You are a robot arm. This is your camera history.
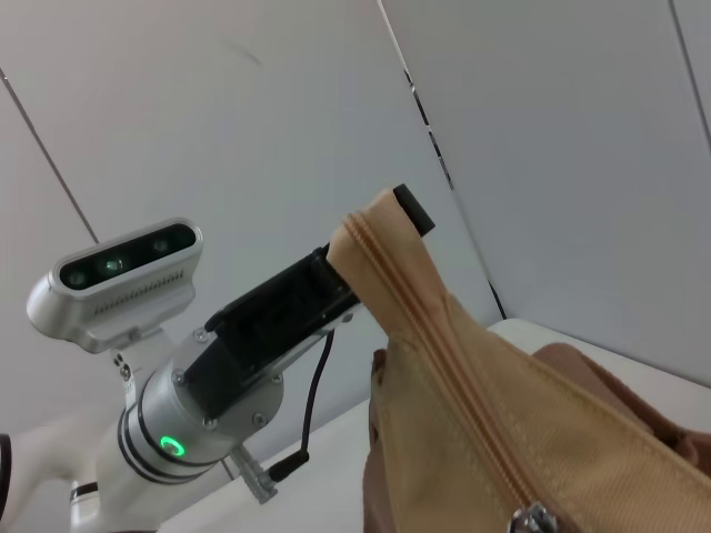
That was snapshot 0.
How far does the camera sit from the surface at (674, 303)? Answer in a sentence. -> It's 54.9 cm away.
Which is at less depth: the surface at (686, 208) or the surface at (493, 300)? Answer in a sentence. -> Pretty sure it's the surface at (686, 208).
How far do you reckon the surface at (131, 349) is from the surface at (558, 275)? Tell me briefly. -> approx 51.4 cm
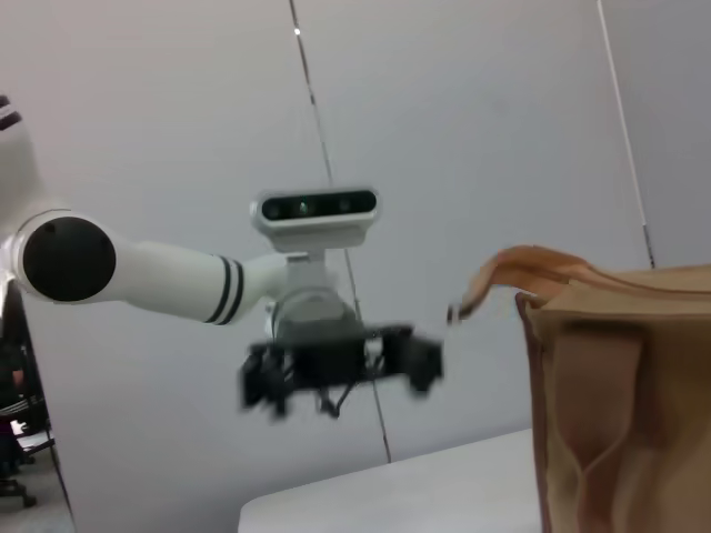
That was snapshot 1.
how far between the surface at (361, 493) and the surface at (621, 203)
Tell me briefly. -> 49.9 cm
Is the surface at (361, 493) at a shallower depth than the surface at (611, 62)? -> Yes.
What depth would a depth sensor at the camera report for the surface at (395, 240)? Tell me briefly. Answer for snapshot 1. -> 85.2 cm or so.
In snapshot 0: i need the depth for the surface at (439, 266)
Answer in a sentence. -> I'd say 85.4 cm.
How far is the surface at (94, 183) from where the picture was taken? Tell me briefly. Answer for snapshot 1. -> 80.0 cm from the camera.
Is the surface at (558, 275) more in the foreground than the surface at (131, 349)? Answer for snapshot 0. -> No.
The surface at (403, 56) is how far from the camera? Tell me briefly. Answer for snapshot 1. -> Looks like 84.9 cm.
